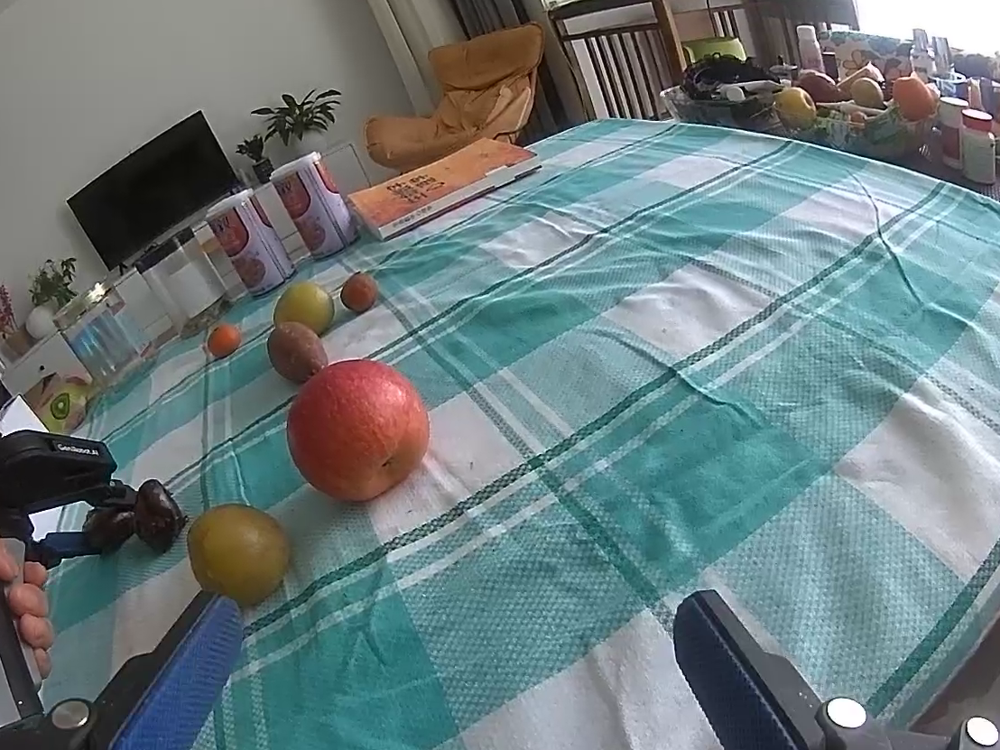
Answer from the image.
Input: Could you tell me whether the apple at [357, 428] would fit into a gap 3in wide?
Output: Yes
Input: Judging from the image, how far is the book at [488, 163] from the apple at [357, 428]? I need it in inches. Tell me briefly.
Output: roughly 19.0in
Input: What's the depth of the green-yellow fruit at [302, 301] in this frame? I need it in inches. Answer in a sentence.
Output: It's 17.0in away.
